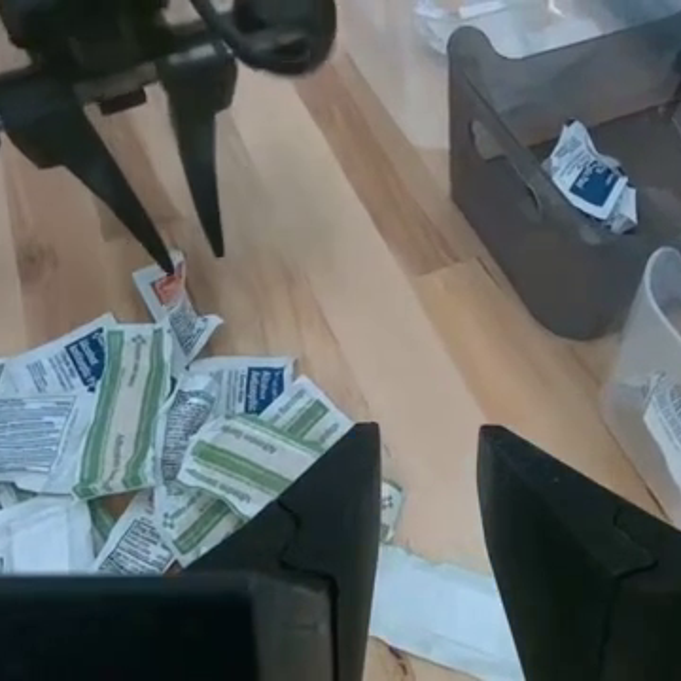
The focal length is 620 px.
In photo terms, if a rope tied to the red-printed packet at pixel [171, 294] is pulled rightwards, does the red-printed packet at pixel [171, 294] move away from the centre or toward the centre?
toward the centre
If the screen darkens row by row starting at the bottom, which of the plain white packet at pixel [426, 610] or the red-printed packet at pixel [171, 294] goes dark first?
the plain white packet
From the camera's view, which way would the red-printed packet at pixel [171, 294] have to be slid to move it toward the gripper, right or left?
right
